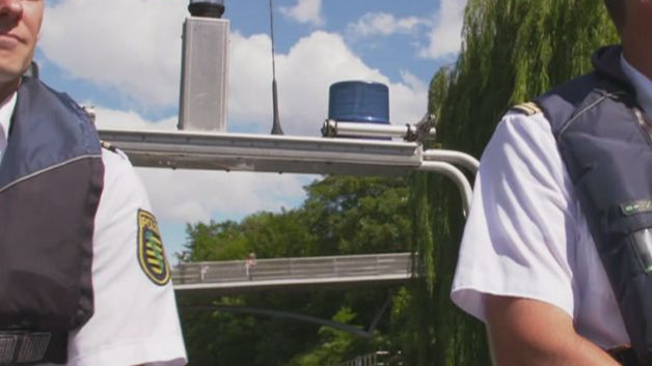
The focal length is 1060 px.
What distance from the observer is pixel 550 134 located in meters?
2.05

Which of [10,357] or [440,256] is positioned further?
[440,256]

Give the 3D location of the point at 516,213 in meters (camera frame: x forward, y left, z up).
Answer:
(1.95, -0.34, -0.05)

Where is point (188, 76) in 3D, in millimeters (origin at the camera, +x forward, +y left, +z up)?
(4541, 594, 462)

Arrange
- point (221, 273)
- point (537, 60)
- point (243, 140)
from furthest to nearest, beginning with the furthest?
point (221, 273) > point (537, 60) > point (243, 140)

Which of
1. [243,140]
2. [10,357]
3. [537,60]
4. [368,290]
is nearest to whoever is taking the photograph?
[10,357]

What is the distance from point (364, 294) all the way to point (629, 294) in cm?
6655

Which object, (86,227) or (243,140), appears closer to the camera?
(86,227)

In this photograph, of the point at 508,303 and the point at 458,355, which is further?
the point at 458,355

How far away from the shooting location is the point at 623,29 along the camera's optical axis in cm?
229

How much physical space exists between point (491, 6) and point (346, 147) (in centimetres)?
1546

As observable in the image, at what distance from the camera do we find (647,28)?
2.20 meters

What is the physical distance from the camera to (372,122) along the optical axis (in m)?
4.54

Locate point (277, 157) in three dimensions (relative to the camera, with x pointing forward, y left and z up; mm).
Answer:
(4473, 204, 110)

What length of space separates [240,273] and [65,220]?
151 feet

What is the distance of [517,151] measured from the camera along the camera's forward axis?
203 cm

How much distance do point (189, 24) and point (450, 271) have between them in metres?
16.2

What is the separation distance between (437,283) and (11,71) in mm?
19326

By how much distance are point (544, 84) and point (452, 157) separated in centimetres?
1373

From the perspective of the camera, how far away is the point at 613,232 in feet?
6.20

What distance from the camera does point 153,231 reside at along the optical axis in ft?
6.48

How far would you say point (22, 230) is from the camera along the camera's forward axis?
172 cm

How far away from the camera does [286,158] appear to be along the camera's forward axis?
4480 millimetres
